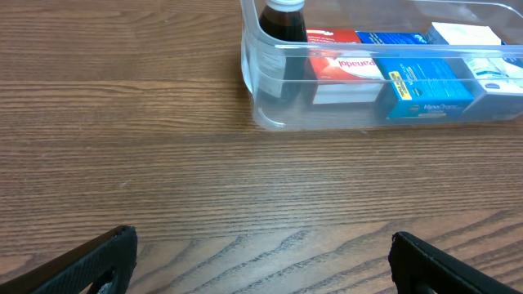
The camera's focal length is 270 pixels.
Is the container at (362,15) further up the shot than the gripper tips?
yes

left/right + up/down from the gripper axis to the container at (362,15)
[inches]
right: 4.3 inches and up: 2.9 inches

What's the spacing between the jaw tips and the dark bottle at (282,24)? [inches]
roughly 6.6 inches

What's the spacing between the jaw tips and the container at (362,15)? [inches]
roughly 11.3 inches

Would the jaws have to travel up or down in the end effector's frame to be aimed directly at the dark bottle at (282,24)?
up

